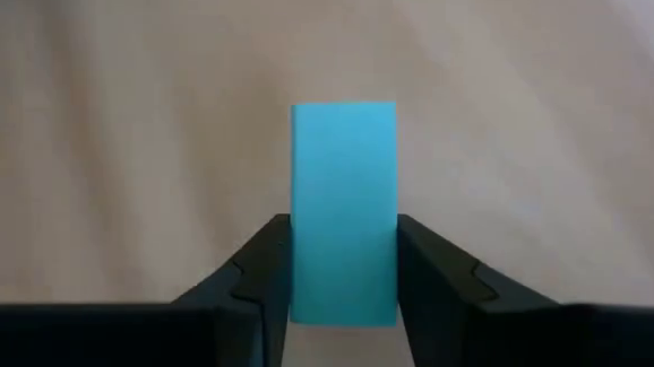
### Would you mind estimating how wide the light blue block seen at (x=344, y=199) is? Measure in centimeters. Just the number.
2.8

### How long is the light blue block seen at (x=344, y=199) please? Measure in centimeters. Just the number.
5.9

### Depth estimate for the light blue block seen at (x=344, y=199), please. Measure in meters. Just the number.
0.099

